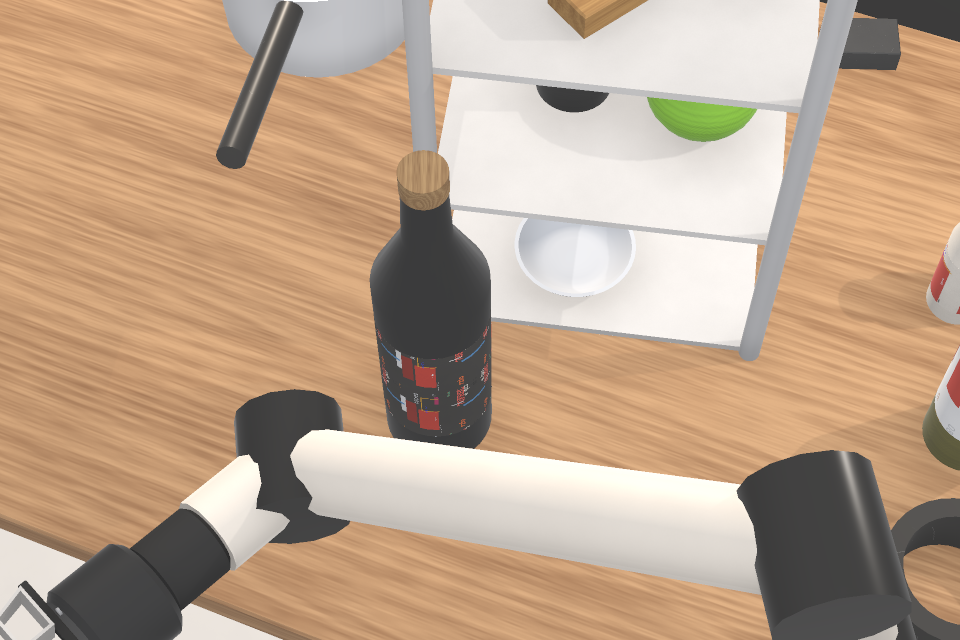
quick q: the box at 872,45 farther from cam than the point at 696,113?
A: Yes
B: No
A
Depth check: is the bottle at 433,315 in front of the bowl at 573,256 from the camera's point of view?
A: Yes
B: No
A
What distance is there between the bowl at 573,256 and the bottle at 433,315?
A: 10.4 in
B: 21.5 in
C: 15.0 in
A
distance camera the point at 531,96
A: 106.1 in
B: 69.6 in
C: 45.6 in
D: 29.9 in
C
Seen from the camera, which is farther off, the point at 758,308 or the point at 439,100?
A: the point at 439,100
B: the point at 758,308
A
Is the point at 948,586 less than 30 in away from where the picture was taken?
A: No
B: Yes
A
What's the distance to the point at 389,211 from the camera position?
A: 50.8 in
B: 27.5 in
A
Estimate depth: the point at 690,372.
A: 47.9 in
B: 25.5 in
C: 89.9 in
A
